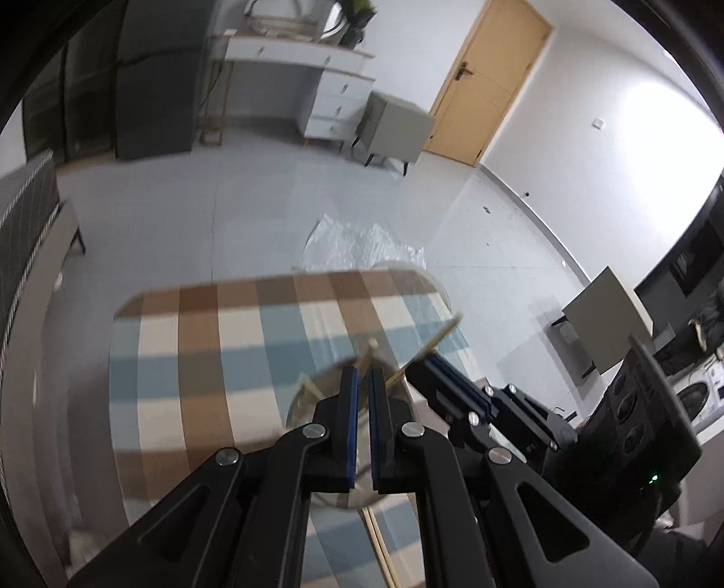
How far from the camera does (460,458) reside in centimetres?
7.0

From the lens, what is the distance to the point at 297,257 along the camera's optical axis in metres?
0.973

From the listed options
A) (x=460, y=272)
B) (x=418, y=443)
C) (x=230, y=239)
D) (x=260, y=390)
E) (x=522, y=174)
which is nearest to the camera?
(x=418, y=443)

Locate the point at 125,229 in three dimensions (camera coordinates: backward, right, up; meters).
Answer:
(-0.765, -0.911, 0.305)

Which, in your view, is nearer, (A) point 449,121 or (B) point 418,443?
(B) point 418,443

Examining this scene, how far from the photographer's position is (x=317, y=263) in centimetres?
97.4

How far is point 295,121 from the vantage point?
5.680ft

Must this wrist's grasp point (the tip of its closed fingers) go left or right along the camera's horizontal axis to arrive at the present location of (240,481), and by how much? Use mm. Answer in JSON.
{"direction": "left", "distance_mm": 32}

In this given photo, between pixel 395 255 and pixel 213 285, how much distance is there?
81.7cm

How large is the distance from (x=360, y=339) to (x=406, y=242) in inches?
36.09

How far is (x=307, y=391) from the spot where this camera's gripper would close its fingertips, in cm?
5.1

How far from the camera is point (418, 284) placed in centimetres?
54.1

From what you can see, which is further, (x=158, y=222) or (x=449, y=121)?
(x=449, y=121)

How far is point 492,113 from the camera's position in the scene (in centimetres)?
211.0

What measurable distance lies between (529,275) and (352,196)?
117.8 cm

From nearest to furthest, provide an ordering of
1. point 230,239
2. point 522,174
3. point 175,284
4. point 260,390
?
point 260,390 < point 175,284 < point 230,239 < point 522,174

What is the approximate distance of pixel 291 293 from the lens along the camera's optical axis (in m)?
0.431

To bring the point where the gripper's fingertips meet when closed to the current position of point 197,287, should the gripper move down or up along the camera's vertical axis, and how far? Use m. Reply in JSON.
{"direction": "up", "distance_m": 0.067}

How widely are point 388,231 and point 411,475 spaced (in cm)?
125.3

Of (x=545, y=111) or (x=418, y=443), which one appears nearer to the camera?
(x=418, y=443)

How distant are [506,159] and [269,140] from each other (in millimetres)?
2376

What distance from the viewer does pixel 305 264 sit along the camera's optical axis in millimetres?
959

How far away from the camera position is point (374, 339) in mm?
429

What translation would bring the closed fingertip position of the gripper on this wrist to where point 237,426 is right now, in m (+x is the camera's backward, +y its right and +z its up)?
(-0.158, -0.145, -0.105)

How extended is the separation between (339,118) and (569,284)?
2063 millimetres

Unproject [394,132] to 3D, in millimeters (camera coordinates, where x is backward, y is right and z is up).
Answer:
(-1446, 207, 1066)

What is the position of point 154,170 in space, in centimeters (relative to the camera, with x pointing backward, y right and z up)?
(-100.9, -105.7, 70.7)
